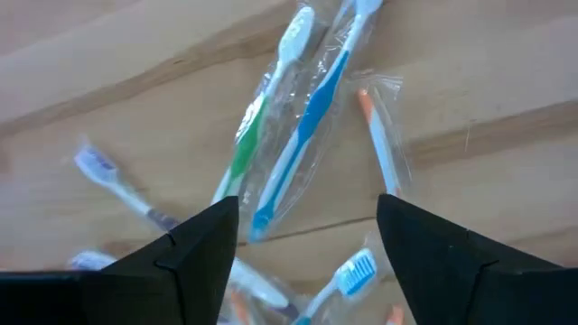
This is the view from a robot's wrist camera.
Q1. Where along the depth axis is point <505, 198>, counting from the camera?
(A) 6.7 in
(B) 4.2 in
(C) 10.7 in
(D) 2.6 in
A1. A

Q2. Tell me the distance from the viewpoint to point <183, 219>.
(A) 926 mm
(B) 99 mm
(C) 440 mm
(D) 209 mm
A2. D

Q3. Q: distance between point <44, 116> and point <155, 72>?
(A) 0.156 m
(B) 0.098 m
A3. B

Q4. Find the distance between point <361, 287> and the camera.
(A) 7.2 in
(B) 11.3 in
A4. A

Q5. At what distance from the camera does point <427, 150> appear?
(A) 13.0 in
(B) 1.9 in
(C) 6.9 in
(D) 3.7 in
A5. C

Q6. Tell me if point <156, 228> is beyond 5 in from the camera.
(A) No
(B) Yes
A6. B

